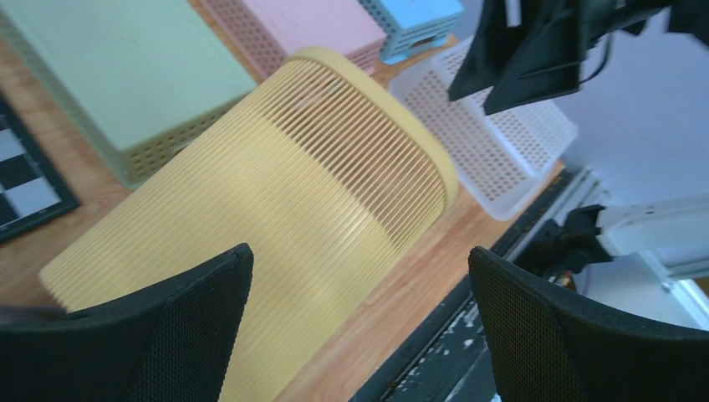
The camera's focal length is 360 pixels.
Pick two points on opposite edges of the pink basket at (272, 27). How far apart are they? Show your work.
Real span ≈ 25.6 cm
Edges: (231, 39), (385, 39)
Apparent span = 385 - 231 = 154 px
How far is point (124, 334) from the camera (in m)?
0.069
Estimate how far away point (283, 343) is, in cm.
26.6
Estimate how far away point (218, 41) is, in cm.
48.7
